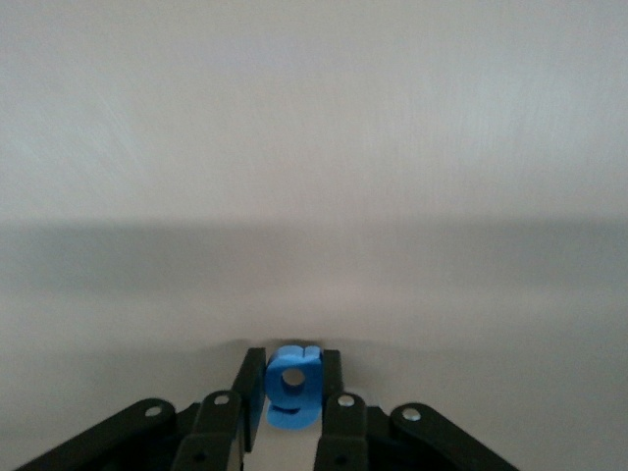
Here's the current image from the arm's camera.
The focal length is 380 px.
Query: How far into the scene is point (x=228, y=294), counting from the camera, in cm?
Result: roughly 17.2 cm
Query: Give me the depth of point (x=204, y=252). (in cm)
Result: roughly 16.9 cm
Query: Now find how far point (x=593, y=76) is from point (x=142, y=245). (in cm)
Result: roughly 20.9 cm
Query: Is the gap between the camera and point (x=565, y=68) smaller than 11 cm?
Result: no
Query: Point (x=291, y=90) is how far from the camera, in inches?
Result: roughly 6.3 in
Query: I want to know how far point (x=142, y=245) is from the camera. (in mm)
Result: roughly 168 mm
